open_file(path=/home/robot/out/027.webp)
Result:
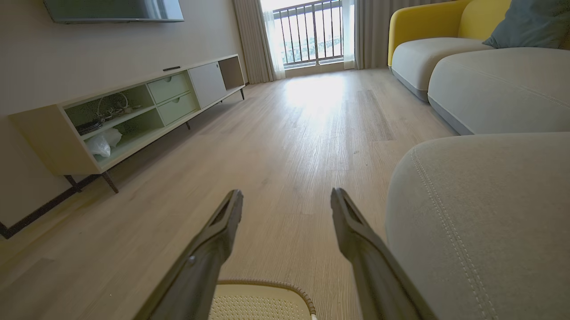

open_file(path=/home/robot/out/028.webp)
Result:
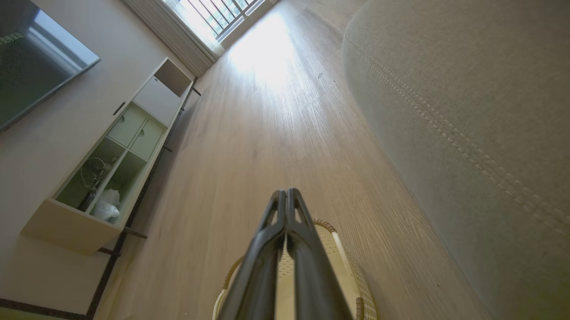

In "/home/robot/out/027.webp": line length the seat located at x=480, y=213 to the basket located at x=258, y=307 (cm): 43
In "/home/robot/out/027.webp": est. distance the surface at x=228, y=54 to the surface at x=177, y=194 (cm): 230
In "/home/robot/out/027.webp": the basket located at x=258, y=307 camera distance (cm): 46
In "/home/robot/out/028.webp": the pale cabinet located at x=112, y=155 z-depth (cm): 134
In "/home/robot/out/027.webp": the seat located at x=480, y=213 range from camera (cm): 27
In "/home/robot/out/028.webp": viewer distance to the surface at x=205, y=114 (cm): 192
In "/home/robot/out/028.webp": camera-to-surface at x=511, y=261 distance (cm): 17
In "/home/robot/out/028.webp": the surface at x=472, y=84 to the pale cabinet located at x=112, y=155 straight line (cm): 168
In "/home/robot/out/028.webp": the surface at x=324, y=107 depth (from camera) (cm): 89
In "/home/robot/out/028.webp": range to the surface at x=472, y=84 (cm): 19
